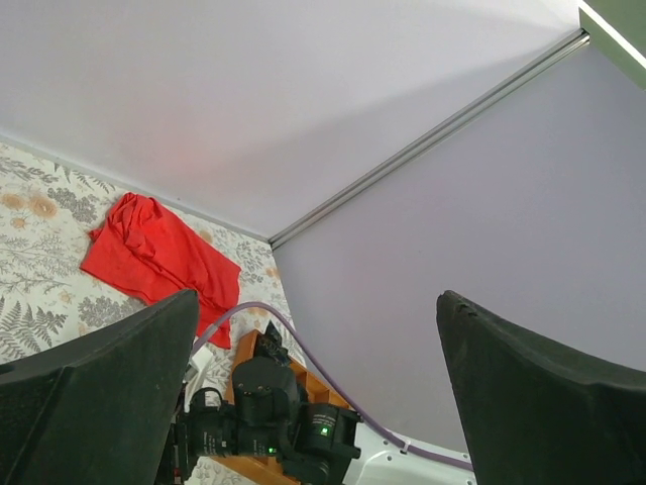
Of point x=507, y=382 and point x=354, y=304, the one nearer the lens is point x=507, y=382.
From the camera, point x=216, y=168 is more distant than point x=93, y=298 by 0.25m.
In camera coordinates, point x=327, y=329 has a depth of 1.06m.
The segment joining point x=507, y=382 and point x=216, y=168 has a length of 0.85m.
